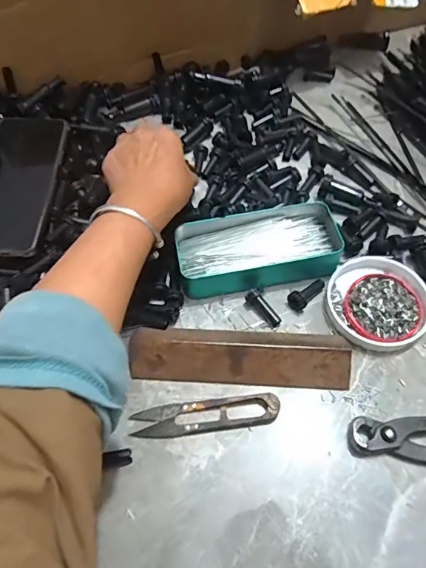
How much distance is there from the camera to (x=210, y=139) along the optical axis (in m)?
0.51

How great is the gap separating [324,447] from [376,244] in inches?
7.89

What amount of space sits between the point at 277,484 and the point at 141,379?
0.14 metres

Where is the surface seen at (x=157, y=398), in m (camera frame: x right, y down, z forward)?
(-0.046, 0.095, 0.344)

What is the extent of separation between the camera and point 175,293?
0.38 metres

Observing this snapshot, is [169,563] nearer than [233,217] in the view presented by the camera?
Yes

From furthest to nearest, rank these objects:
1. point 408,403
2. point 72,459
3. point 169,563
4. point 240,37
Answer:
point 240,37, point 408,403, point 169,563, point 72,459

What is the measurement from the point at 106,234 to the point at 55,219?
186 mm

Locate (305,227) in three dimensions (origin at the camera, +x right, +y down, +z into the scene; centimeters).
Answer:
(9.2, -5.7, 41.2)

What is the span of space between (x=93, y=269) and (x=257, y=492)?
20.1cm

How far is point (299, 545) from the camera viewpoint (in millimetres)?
286

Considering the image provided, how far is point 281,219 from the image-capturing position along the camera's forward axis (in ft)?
1.35

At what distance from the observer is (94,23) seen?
49.7cm

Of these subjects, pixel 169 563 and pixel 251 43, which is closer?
pixel 169 563

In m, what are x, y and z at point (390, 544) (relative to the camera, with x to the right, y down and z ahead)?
(0.123, 0.180, 0.284)

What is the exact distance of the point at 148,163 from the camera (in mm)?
353

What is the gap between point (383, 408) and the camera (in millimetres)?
333

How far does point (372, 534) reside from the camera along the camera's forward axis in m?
0.29

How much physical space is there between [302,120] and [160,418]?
0.40m

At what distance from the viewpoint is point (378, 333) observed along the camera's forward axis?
0.35 m

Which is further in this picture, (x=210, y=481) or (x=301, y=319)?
(x=301, y=319)

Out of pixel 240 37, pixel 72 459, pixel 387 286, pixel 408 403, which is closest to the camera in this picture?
pixel 72 459

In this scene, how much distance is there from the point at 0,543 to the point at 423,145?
53.9 cm
